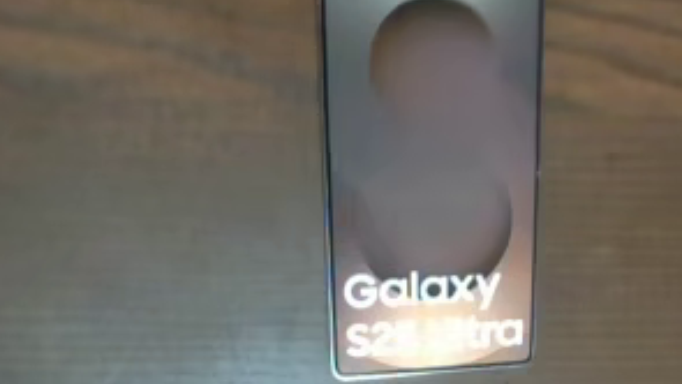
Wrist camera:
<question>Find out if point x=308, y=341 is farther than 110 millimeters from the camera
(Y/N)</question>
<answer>Y</answer>
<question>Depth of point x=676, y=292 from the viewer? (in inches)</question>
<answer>Roughly 11.6 inches</answer>
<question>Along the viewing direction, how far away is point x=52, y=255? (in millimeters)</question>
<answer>Roughly 264 millimeters</answer>
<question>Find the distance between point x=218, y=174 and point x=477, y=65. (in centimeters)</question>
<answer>Roughly 9.8 centimeters</answer>
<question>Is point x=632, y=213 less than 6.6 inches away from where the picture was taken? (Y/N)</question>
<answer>N</answer>
